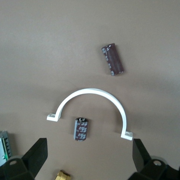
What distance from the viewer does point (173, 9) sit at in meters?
0.283

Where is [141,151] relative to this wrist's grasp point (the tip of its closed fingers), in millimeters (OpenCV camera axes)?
(43, -12, -44)

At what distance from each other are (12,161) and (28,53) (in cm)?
27.9

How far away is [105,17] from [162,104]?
8.98 inches

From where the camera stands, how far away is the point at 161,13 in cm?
28.7

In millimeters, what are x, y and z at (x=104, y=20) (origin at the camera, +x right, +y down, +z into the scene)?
(31, -147, 305)

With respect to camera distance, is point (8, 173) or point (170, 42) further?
point (170, 42)

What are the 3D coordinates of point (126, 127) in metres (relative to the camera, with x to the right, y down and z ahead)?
(0.080, 0.083, 0.314)

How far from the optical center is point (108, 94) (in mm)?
317

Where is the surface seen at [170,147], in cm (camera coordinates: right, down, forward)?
(19.4, 13.8, 33.3)

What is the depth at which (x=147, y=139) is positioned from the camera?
1.104 feet

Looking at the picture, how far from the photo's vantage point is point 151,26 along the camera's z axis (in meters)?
0.294

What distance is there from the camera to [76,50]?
0.323 meters

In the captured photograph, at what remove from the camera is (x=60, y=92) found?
1.131 ft

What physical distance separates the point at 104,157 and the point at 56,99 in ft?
0.618

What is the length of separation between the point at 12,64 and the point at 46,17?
0.133 m

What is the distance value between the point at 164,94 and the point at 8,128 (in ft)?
1.281

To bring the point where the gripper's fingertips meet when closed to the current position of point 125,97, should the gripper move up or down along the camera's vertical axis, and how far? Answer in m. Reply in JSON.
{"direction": "up", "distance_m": 0.047}

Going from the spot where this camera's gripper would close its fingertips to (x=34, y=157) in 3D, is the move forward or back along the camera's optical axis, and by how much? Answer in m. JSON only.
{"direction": "back", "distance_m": 0.038}

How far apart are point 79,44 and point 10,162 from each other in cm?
26.4

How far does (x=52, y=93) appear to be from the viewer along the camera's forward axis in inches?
13.69

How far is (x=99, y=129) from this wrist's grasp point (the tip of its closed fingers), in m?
0.189

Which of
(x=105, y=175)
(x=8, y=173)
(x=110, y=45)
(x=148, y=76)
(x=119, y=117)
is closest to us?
(x=8, y=173)

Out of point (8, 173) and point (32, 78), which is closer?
point (8, 173)

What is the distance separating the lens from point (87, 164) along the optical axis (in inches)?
14.52

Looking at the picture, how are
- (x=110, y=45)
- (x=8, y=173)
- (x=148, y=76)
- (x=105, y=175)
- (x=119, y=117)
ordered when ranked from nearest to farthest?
1. (x=8, y=173)
2. (x=110, y=45)
3. (x=148, y=76)
4. (x=119, y=117)
5. (x=105, y=175)
